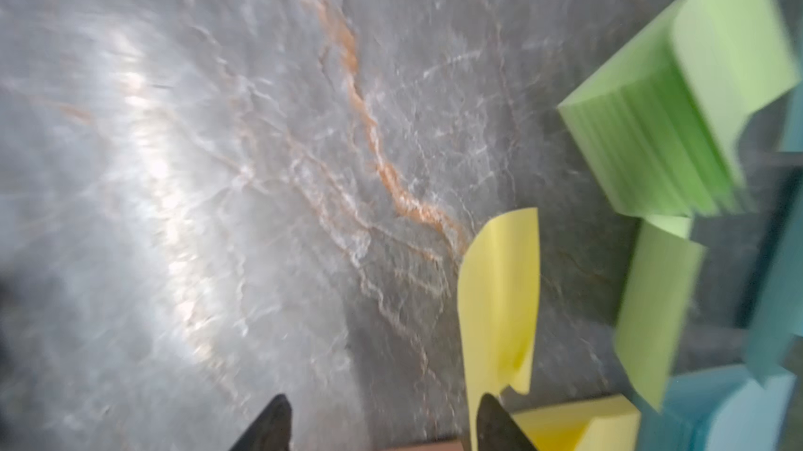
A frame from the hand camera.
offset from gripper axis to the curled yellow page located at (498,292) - right by 4.9 cm; up by 0.7 cm
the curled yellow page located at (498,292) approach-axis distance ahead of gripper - 4.8 cm
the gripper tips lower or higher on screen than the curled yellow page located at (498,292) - lower
